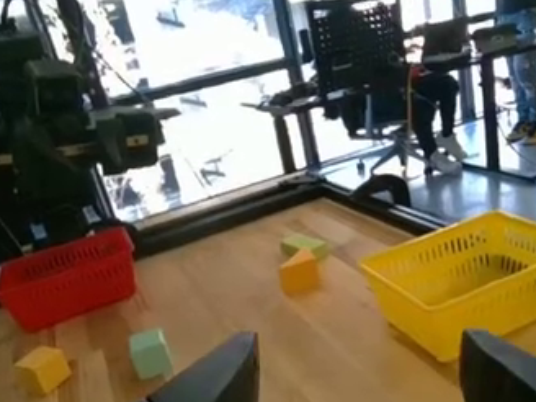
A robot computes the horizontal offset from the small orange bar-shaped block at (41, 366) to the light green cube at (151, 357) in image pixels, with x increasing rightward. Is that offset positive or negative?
positive

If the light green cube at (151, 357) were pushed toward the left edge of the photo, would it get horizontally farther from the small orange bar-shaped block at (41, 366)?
no

